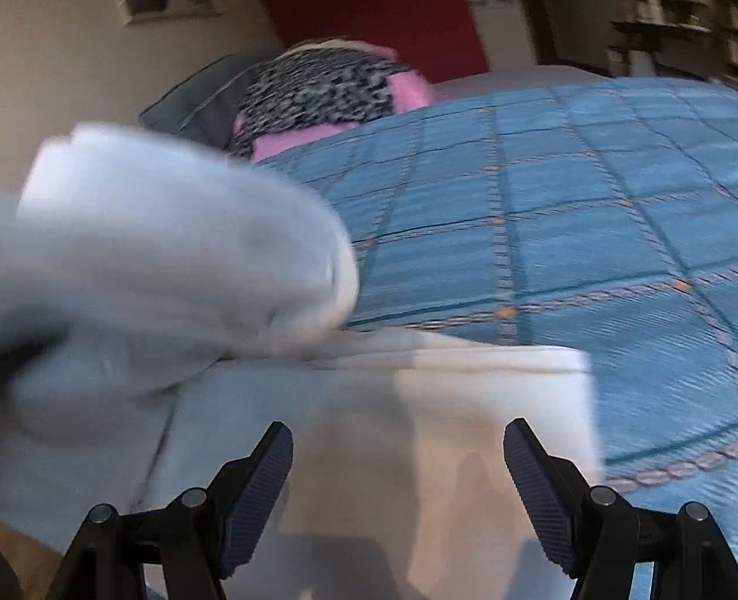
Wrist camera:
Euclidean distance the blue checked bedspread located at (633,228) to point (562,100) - 0.423 m
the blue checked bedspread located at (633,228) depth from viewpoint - 0.227 m
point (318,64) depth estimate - 1.090 m
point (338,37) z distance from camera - 1.972 m
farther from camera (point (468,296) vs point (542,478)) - point (468,296)
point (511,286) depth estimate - 0.232 m
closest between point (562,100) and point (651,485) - point (651,485)
